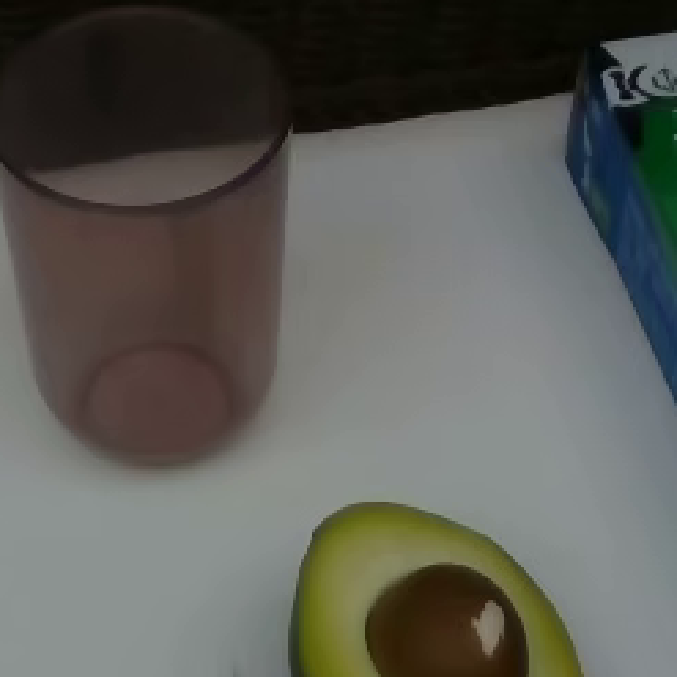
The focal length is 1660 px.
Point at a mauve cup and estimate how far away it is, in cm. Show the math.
Position in the image: (143, 119)
Edges: (139, 9), (139, 461)
Size in the image = 461 − 9 = 452 px
True size ≈ 10.9 cm
Depth = focal length × true size / size in the image = 1660 × 10.9 / 452 = 40.0 cm
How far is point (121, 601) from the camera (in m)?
0.404
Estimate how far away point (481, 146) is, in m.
0.500
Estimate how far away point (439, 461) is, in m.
0.429
